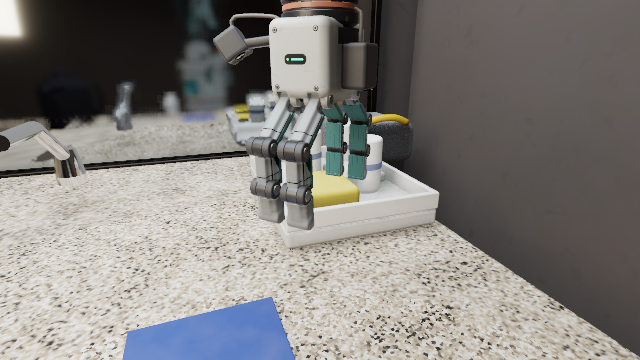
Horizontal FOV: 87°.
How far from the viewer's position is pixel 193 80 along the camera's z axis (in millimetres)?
1044

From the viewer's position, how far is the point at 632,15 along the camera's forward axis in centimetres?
64.3

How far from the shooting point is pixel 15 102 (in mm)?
918

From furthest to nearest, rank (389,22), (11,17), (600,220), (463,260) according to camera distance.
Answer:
(389,22)
(11,17)
(600,220)
(463,260)

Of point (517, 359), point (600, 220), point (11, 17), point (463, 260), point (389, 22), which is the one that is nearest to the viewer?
point (517, 359)

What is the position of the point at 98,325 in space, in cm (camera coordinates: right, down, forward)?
(-28.0, 18.4, 42.7)

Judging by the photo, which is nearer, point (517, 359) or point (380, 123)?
point (517, 359)

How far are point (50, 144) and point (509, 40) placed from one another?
1.092m

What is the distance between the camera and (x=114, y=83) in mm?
979

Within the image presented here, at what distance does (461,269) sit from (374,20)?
0.927 meters

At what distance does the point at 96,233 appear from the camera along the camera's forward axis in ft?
2.136

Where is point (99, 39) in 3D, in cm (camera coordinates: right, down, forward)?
(-60.9, -38.8, 93.4)

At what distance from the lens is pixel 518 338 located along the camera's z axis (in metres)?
0.407

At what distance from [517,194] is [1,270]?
1124 mm

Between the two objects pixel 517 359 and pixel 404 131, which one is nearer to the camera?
pixel 517 359

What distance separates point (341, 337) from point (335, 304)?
0.058m

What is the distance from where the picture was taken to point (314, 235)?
59.9 centimetres

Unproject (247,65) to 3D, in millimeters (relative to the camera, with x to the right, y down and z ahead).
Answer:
(-232, -366, 1081)

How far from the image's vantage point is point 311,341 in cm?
40.3

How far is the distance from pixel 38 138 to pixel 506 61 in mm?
1087

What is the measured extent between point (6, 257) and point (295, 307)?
513 millimetres

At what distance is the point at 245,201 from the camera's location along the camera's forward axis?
2.612 ft

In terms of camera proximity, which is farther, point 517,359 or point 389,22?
point 389,22
